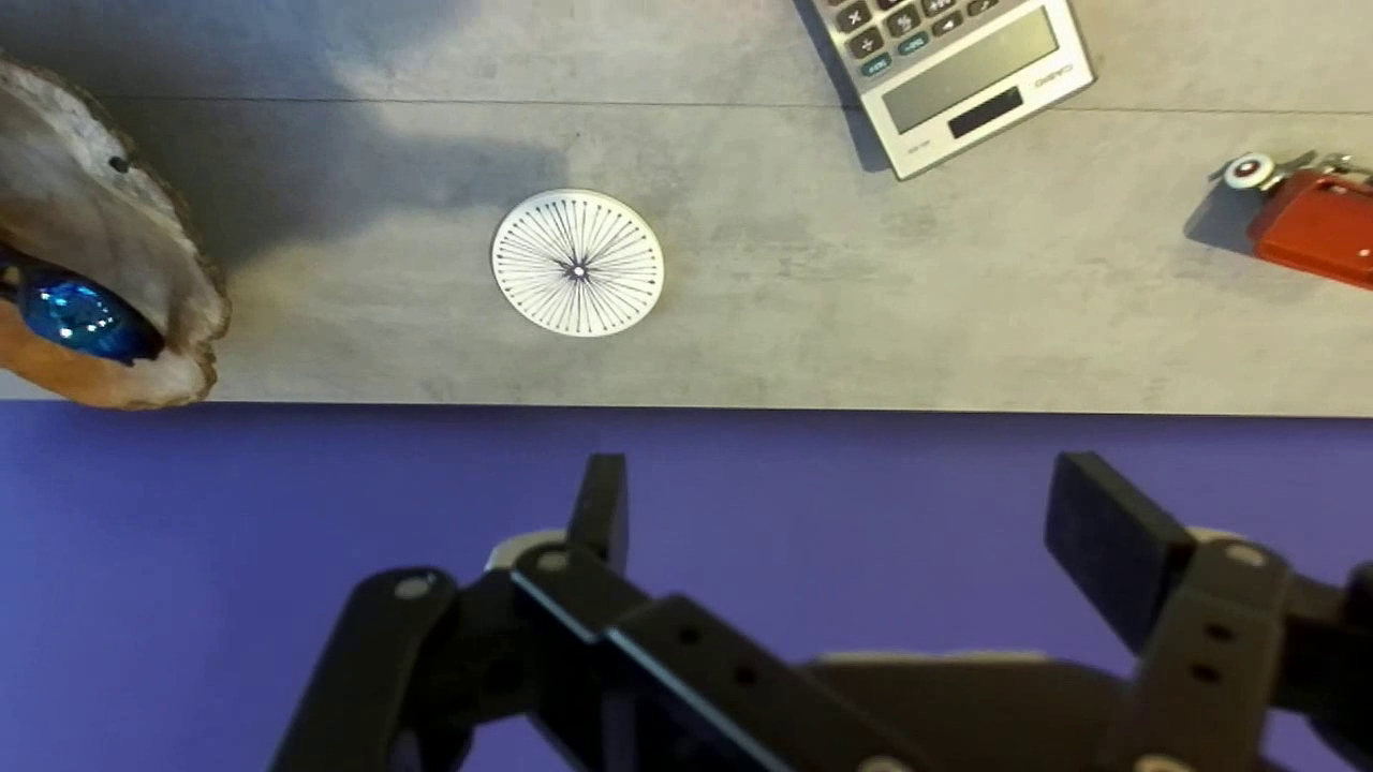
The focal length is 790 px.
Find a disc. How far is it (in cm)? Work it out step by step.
Location: (574, 248)
Edges: (492, 263), (663, 263)
Size in the image = 663 - 492 = 171 px
Real size ≈ 10.4 cm
Distance = focal length · real size / size in the image = 790 · 10.4 / 171 = 48.0 cm
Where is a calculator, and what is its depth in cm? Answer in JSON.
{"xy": [960, 65], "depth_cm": 37.9}
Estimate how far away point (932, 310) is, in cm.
50.6
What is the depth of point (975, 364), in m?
0.536
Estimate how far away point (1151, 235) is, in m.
0.464
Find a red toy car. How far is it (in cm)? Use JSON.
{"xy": [1313, 223], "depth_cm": 41.5}
